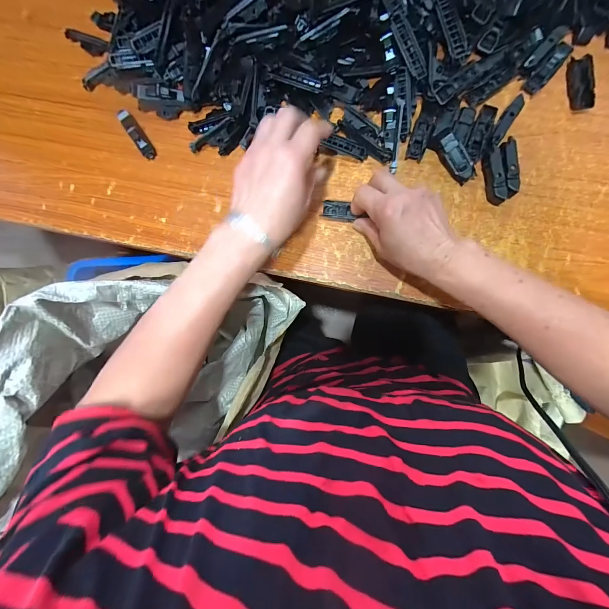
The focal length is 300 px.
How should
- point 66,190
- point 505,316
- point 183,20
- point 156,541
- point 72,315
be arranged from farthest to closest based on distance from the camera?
point 66,190 → point 183,20 → point 72,315 → point 505,316 → point 156,541

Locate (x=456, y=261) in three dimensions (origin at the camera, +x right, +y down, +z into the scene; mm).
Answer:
(147, -41, 287)

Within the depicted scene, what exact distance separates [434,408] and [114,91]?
0.57 meters

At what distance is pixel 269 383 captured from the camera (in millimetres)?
449

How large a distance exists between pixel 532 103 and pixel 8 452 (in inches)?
27.69

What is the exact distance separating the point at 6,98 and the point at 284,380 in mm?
573

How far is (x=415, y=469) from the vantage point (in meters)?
0.20

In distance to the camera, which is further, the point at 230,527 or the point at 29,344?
the point at 29,344

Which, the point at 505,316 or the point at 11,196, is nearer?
the point at 505,316

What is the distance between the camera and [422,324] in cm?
46.4

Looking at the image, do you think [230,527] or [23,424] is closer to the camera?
[230,527]

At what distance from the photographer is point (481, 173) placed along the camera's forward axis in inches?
14.53

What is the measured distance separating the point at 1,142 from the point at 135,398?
1.561ft

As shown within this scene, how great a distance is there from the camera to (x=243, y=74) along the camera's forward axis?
36.5 cm

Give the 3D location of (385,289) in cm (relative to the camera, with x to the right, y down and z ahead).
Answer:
(10.3, -1.9, 37.7)

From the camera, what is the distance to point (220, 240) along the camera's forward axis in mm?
270

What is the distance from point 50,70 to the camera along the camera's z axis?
429 millimetres

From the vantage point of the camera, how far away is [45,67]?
429 mm

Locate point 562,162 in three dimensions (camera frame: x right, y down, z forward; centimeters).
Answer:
(31.6, -17.4, 36.3)

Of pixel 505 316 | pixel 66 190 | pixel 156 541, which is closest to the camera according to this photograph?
pixel 156 541

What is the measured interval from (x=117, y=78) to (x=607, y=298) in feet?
2.27

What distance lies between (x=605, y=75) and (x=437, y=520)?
53.1cm

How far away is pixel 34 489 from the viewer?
19.4 cm
